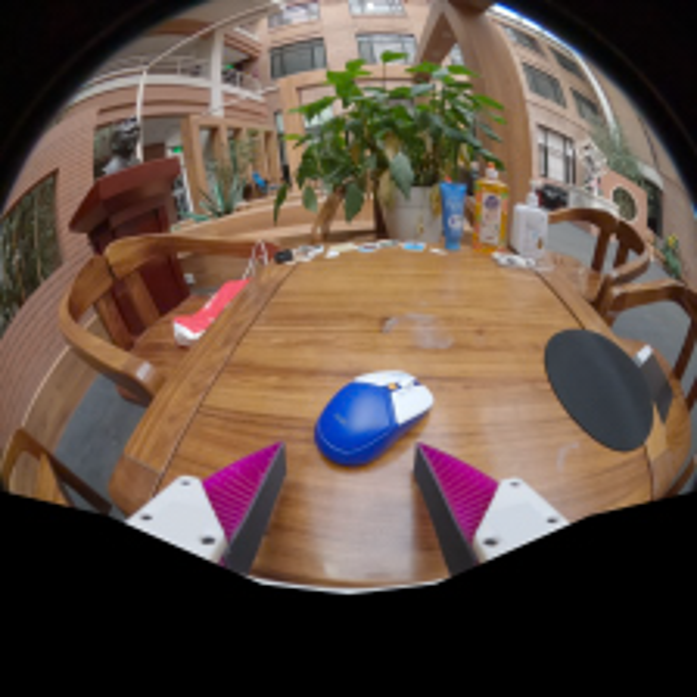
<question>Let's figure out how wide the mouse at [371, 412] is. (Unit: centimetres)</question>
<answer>6.0</answer>
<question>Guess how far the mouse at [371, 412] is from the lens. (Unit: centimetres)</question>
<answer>20.4</answer>
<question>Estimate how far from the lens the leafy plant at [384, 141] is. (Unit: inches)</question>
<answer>30.0</answer>
